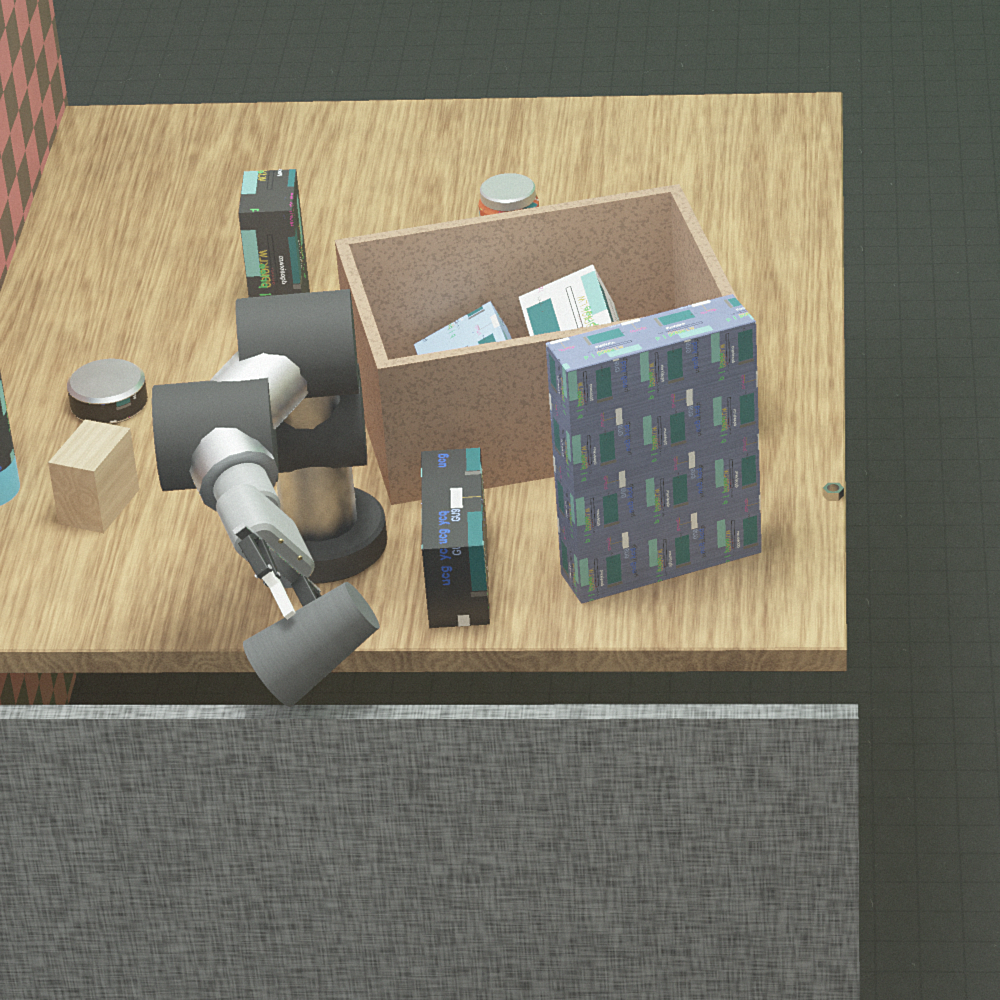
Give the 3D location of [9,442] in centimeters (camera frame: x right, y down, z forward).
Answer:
(-51.3, -6.0, 367.3)

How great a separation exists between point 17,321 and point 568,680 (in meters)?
0.847

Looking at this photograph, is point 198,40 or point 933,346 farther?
point 198,40

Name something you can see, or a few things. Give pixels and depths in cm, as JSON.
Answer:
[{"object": "block", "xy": [94, 476], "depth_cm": 359.7}]

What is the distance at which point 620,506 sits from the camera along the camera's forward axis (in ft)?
11.290

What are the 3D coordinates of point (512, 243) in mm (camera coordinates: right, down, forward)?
(13, -277, 3791)

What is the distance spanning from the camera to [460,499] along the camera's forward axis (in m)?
3.479

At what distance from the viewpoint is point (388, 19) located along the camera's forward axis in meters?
5.803

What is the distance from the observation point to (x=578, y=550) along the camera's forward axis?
135.89 inches

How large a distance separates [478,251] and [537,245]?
0.065 meters

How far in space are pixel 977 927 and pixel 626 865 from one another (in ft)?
2.690

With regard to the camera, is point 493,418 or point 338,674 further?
point 338,674

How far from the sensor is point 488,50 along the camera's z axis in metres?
5.694

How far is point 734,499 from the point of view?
3.490 meters

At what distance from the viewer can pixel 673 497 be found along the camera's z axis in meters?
3.459

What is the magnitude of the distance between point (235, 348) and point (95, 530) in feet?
1.174

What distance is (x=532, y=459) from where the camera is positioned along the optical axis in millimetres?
3652

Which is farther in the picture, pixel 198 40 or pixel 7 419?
pixel 198 40
